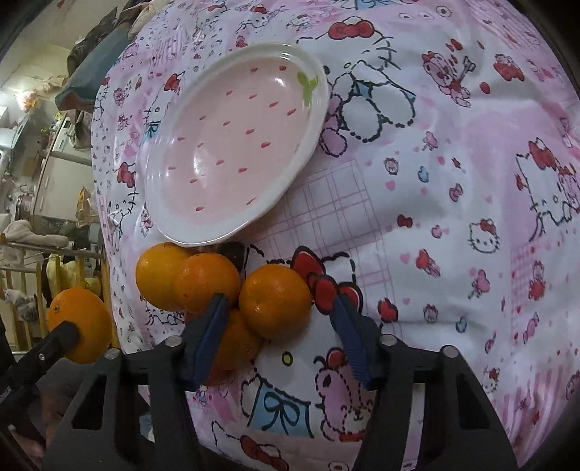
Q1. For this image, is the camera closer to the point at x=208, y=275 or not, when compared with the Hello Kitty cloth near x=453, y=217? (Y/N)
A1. N

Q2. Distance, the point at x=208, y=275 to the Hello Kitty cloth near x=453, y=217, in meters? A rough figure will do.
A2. Approximately 0.14 m.

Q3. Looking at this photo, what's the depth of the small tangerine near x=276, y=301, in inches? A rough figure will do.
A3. It's roughly 5 in from the lens.

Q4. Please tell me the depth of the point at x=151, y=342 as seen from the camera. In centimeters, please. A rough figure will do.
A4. 20 cm from the camera.

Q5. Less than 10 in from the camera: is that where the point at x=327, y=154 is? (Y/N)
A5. Y

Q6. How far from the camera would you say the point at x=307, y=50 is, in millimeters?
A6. Its depth is about 141 mm.

